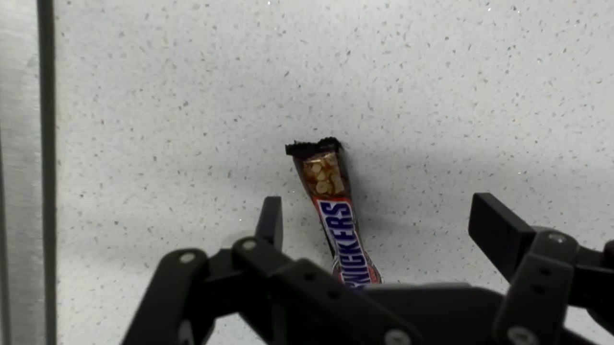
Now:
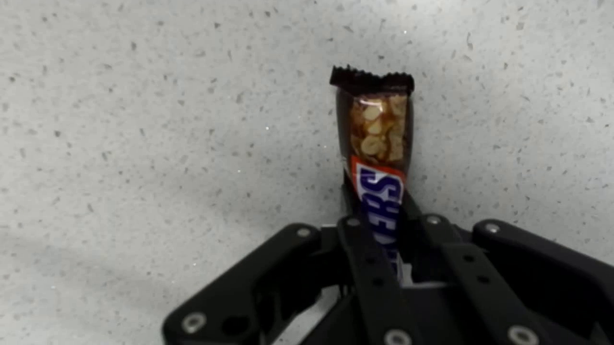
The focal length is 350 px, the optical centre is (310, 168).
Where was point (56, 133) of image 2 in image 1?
[116, 221]
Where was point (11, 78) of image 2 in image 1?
[82, 194]
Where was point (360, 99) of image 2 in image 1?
[307, 161]
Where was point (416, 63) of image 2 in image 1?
[339, 127]
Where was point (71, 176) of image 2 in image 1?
[130, 247]
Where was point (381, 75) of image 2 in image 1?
[316, 142]
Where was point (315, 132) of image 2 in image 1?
[284, 183]
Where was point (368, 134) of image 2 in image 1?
[318, 181]
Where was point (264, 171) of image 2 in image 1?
[257, 216]
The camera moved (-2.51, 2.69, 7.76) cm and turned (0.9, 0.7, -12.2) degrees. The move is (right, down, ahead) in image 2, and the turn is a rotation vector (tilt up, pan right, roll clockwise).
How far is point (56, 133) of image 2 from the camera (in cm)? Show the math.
Same point in image 1: (116, 221)
Lens distortion: small
With the camera's turn undone = (116, 221) rotated by (-0.9, -0.7, 12.2) degrees = (103, 184)
Disparity in y = 184 - 133 = 51 px
Pixels from centre = 184 - 168 = 16 px
Depth = (focal length · move down - pixels from centre · move ahead) / disparity = (350 · 2.69 - 16 · 7.76) / 51 = (941.5 - 124.16) / 51 = 817.34 / 51 = 16.0 cm
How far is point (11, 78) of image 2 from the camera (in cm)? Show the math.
Same point in image 1: (82, 194)
Lens distortion: small
With the camera's turn undone = (82, 194) rotated by (-0.9, -0.7, 12.2) degrees = (75, 150)
Disparity in y = 150 - 78 = 72 px
Pixels from centre = 150 - 168 = -18 px
Depth = (focal length · move down - pixels from centre · move ahead) / disparity = (350 · 2.69 - (-18) · 7.76) / 72 = (941.5 - (-139.68)) / 72 = 1081.18 / 72 = 15.0 cm
